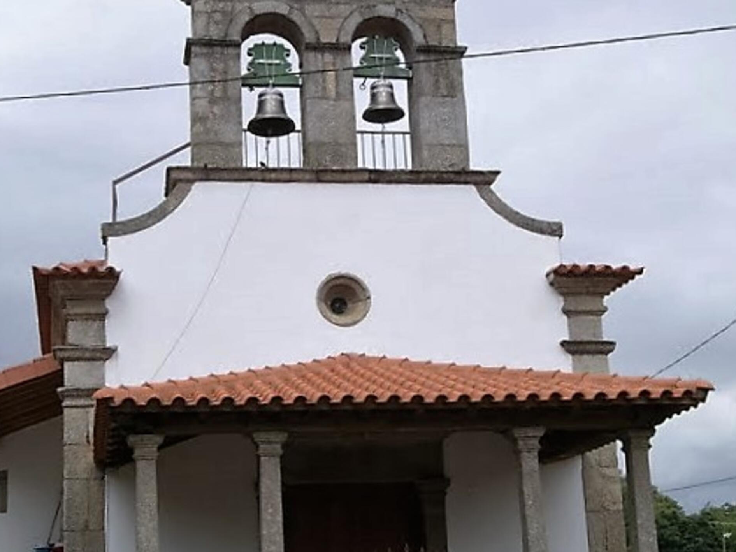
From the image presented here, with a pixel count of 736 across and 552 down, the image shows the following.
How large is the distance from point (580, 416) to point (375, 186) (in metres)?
3.05

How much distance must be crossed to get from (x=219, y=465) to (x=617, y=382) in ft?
10.8

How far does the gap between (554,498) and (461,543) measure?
0.89 meters

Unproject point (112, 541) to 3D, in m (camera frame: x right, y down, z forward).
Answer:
(-2.00, 2.08, 9.86)

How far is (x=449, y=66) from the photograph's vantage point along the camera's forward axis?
1120 cm

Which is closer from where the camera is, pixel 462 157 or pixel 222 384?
pixel 222 384

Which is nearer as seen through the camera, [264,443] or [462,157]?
[264,443]

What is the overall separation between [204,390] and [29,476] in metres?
4.05

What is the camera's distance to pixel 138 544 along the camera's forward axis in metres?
8.44

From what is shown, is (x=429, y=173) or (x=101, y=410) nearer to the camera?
(x=101, y=410)

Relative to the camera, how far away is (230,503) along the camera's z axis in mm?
10247

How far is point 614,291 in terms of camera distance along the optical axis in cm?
1115

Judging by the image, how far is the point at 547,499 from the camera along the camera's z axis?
10.8 m

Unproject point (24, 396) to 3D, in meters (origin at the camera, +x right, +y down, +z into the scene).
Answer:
(-2.92, 1.03, 10.70)

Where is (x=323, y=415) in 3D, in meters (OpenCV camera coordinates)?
(-0.30, 0.94, 8.57)

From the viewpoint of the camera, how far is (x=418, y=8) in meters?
11.2

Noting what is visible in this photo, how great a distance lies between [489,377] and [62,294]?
3.44 metres

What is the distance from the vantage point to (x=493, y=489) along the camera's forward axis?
35.3 feet

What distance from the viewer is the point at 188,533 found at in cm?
1009

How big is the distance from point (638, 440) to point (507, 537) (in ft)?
6.70

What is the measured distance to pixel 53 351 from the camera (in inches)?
404
